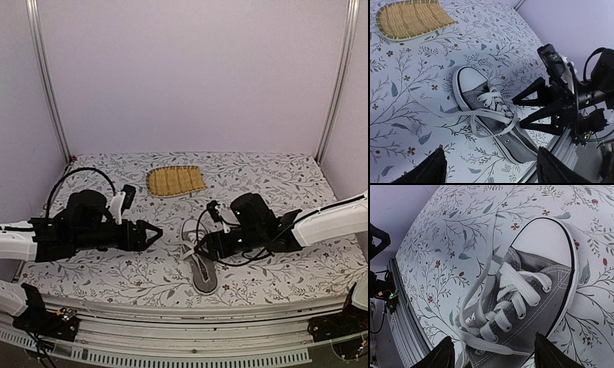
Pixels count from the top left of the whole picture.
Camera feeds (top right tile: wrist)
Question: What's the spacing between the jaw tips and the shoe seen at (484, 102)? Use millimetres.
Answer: Approximately 146 millimetres.

